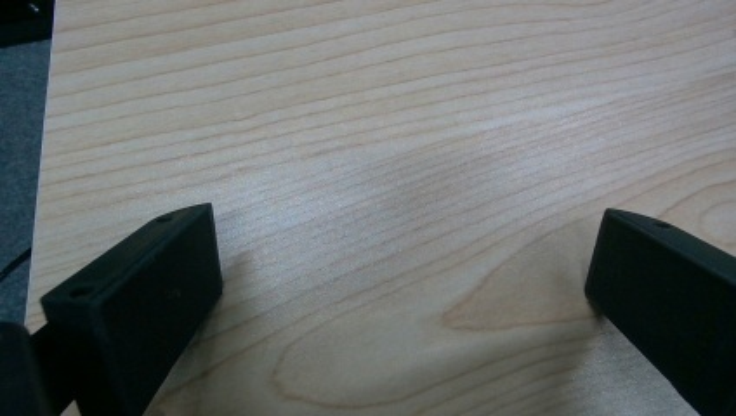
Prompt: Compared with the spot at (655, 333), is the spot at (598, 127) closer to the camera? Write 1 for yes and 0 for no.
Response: 0

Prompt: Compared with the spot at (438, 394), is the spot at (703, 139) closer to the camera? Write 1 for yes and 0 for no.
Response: 0

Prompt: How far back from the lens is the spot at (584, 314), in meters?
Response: Somewhere near 0.105 m.

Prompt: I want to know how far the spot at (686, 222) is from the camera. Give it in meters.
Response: I'd say 0.116 m.

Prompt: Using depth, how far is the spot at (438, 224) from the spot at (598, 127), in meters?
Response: Best guess: 0.069 m.

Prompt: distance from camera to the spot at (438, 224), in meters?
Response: Looks like 0.121 m.

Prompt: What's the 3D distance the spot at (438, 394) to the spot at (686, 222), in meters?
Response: roughly 0.093 m

